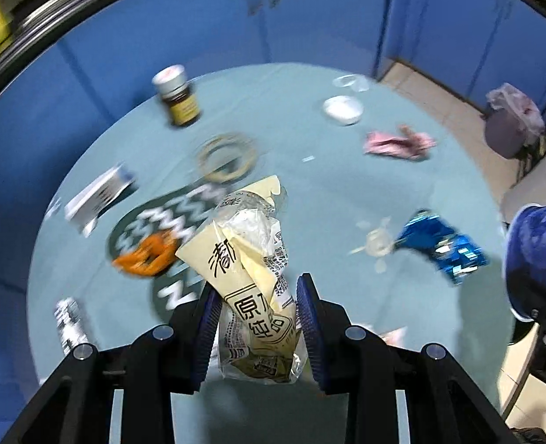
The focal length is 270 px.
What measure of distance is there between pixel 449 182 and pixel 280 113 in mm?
208

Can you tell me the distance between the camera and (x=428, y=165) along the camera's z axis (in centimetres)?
25.5

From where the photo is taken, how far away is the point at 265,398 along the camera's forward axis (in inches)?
6.88

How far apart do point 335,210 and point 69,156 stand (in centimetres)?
40.0

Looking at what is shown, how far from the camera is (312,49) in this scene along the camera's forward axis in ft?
2.173

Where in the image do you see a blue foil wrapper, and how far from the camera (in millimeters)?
(443, 246), 194 millimeters

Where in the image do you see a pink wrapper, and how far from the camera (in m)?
(399, 143), 0.259 m

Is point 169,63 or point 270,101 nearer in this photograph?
point 270,101

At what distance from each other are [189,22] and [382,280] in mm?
468

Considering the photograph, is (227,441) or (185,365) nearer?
(185,365)

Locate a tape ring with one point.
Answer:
(225, 156)

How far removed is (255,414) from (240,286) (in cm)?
14.2

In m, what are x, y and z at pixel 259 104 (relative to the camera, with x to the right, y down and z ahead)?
(-0.015, -0.143, 0.311)

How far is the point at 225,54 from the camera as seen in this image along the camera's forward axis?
460 millimetres

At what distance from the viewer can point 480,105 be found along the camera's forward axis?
1072mm

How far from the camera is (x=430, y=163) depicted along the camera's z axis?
10.11 inches

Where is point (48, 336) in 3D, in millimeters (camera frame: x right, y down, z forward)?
(-240, 125, 198)

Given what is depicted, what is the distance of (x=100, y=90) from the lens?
1.028ft

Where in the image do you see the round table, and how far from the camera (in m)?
(327,200), 0.245 m

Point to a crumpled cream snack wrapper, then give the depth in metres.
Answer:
(243, 252), 0.099 metres

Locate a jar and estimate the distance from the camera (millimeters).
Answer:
[177, 96], 264 millimeters

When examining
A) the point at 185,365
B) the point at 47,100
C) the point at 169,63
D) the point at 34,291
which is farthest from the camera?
the point at 169,63

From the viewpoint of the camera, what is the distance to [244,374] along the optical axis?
10.4cm
